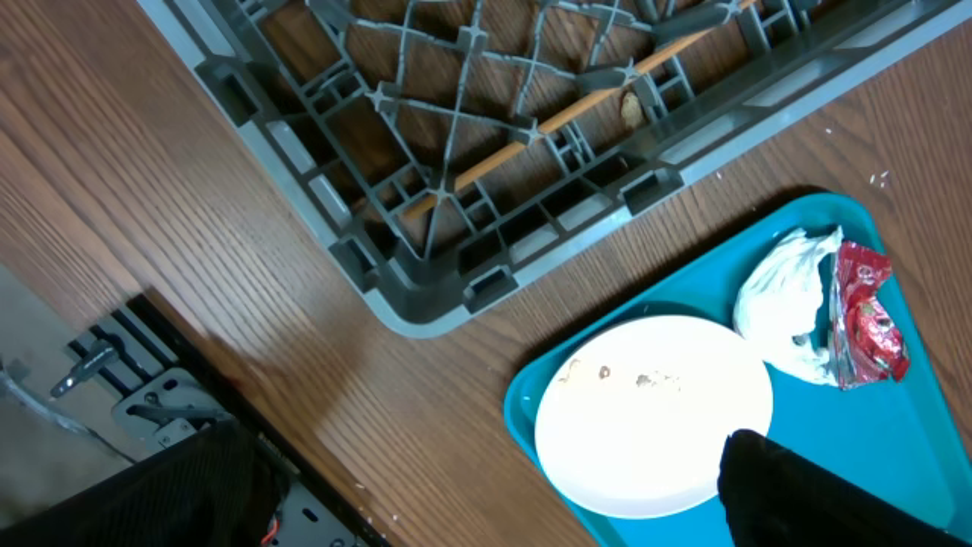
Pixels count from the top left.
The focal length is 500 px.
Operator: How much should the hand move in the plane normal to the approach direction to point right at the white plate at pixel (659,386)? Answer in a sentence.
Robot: It's 5.4 inches to the right and 7.0 inches down in the gripper's frame.
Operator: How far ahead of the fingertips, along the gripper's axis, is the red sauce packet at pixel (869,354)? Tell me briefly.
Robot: 9.5 inches ahead.
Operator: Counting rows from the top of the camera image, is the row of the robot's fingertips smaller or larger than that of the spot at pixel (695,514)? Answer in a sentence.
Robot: The row number is smaller for the robot's fingertips.
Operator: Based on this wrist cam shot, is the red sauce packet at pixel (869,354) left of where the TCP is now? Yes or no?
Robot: no
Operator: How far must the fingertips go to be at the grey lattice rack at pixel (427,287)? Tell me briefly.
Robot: 8.0 inches from the fingertips.
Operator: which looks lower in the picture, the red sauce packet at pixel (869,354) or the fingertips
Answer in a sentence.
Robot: In the picture, the fingertips appear lower than the red sauce packet at pixel (869,354).
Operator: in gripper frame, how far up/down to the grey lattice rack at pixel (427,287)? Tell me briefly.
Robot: Go 2.5 inches down.
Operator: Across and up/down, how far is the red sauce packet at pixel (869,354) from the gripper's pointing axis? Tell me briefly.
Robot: Shift 11.6 inches to the right and 5.9 inches down.
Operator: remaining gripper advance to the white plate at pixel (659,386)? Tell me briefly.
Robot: Around 9.4 inches forward.
